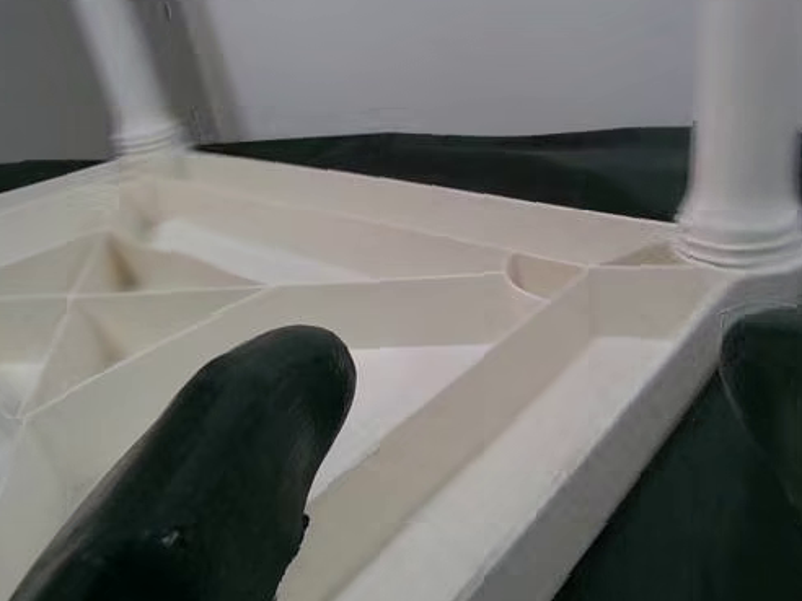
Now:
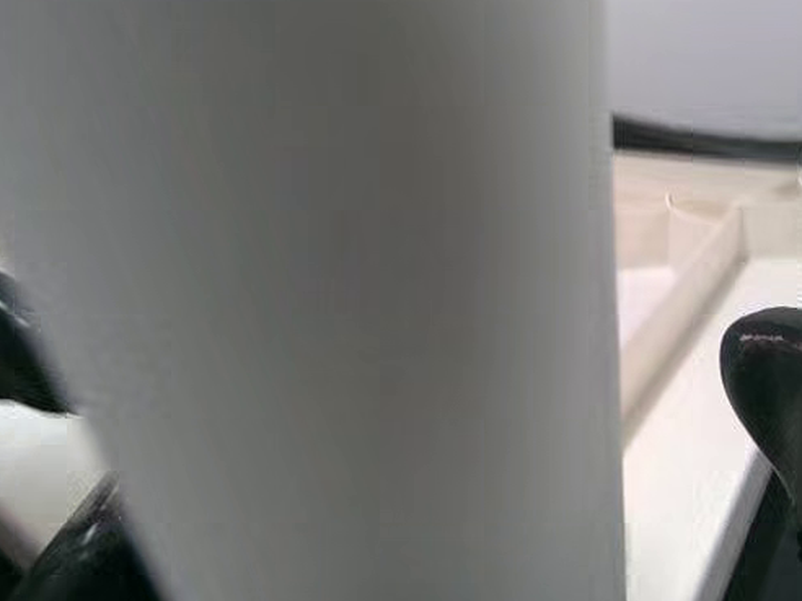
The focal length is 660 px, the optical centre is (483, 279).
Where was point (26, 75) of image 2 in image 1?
out of view
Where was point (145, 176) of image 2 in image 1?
out of view
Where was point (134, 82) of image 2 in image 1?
out of view
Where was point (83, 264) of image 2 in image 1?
out of view
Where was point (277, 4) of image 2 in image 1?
out of view
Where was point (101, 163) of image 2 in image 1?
out of view
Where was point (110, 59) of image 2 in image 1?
out of view
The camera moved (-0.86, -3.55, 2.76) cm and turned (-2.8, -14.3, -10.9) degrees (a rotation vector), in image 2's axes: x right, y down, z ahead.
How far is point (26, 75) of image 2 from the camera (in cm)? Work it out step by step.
Same point in image 1: out of view, so can't triangulate
Depth by eye: about 5.5 cm
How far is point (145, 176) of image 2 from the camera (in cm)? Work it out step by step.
Same point in image 1: out of view, so can't triangulate
Depth by eye: about 5.6 cm
